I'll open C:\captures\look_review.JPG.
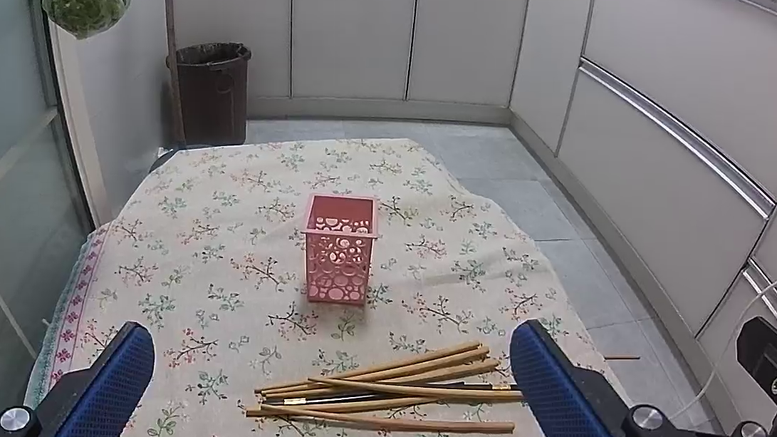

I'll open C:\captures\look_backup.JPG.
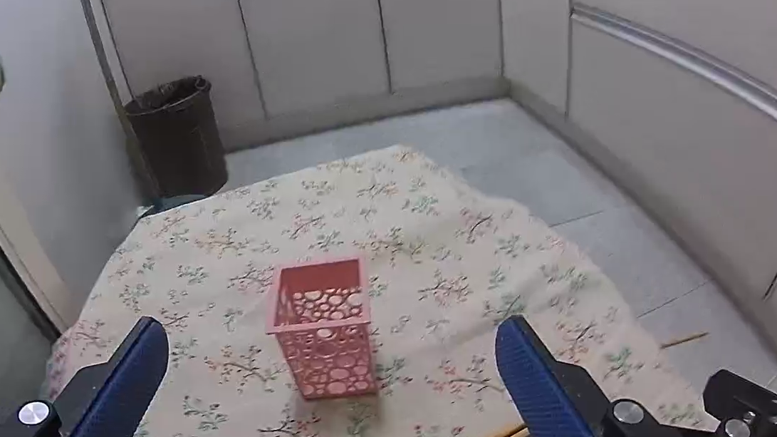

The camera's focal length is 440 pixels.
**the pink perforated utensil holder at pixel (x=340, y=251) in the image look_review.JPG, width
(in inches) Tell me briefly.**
Just about 3 inches.

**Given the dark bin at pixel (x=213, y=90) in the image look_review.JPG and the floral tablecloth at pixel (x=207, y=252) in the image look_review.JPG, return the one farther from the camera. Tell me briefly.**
The dark bin, I'd say.

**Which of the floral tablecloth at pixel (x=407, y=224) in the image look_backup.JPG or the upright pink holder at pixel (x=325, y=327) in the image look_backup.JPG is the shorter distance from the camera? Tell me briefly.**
I'd say the upright pink holder.

